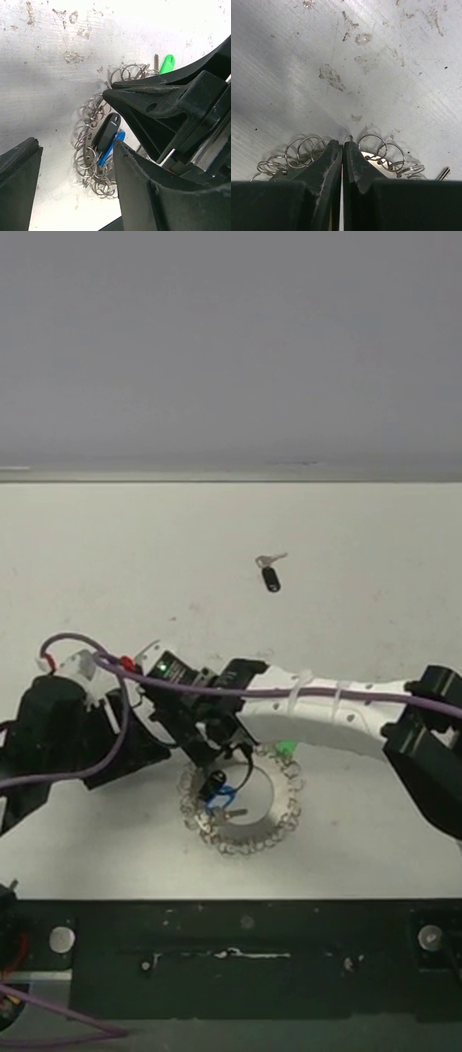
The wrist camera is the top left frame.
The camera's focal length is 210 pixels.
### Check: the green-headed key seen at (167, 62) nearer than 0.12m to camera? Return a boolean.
false

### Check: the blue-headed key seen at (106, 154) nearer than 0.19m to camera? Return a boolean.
false

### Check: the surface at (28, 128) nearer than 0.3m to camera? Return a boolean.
true

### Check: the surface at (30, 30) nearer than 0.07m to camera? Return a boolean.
false

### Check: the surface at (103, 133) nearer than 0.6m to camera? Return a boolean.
true

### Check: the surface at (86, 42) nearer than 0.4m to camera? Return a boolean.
true

